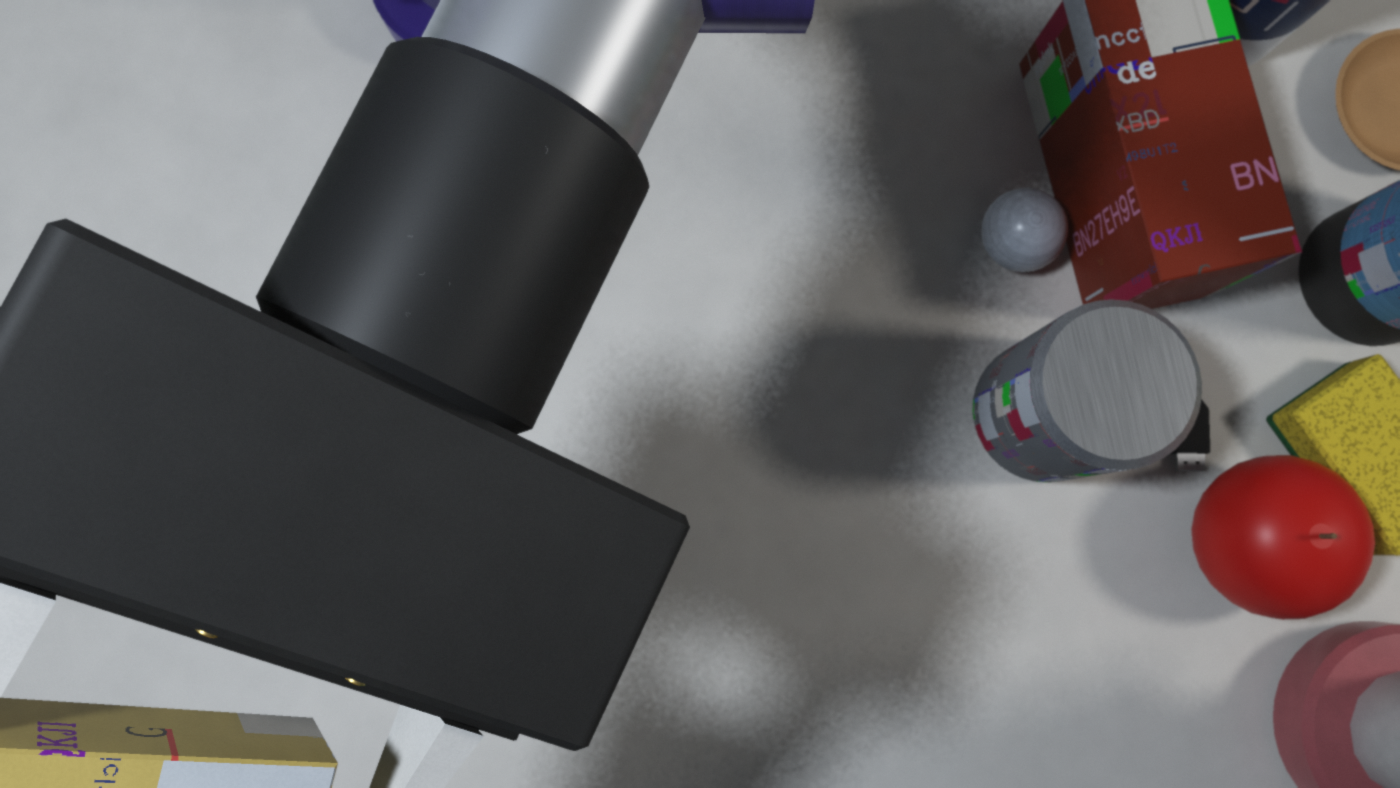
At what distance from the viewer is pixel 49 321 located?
0.687 feet

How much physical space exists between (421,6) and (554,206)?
1.268 ft

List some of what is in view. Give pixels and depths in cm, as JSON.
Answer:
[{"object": "box", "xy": [1156, 149], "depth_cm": 51.5}, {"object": "sponge", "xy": [1353, 437], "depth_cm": 56.4}]

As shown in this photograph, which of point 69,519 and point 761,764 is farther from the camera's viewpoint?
point 761,764

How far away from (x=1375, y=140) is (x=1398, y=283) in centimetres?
12.3

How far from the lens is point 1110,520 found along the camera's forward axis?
1.929 ft

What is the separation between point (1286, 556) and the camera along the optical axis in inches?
20.35

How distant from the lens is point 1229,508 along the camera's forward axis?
1.755 ft

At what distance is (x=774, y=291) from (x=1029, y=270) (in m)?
0.131

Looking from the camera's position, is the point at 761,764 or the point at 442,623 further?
the point at 761,764

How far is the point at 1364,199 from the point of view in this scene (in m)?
0.572

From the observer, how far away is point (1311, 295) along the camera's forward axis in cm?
59.7

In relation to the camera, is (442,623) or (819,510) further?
(819,510)

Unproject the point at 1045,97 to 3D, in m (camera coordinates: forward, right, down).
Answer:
(0.592, 0.180, -0.154)

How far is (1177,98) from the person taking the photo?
0.518m

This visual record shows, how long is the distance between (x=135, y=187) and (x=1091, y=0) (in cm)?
49.3

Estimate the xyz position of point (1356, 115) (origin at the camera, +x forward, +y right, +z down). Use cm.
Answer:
(61.3, 35.3, -15.0)

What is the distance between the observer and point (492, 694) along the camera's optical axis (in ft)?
0.862
